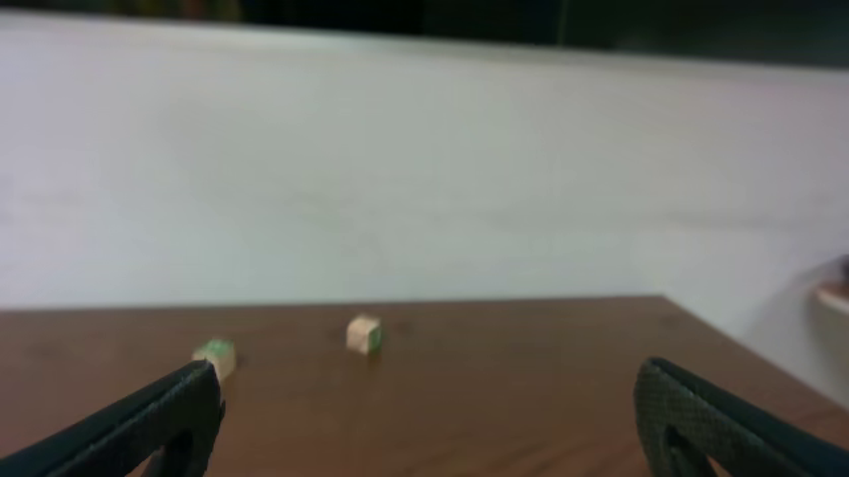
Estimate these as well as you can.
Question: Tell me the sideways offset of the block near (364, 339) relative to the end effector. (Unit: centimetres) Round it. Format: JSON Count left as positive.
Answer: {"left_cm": 7}

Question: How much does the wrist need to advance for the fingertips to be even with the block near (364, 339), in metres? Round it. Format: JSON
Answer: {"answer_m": 0.35}

